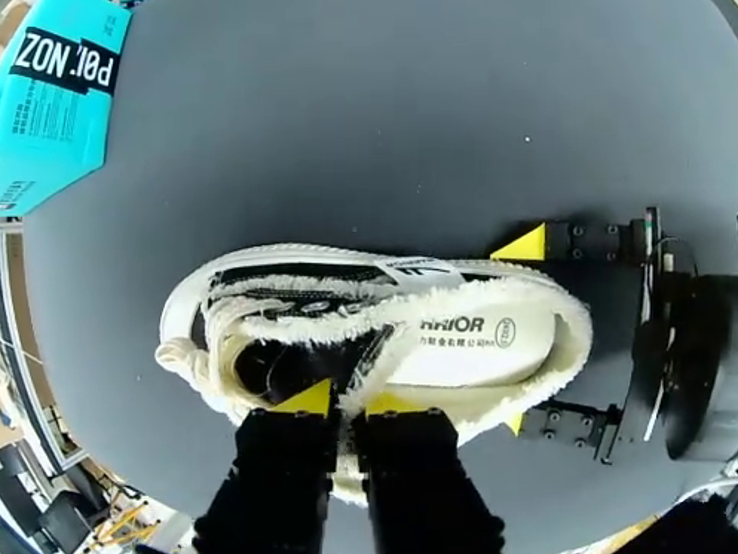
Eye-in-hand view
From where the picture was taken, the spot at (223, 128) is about 20.1 centimeters away.
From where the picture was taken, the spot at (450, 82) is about 16.9 centimeters away.
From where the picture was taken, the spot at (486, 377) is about 16.4 centimeters away.
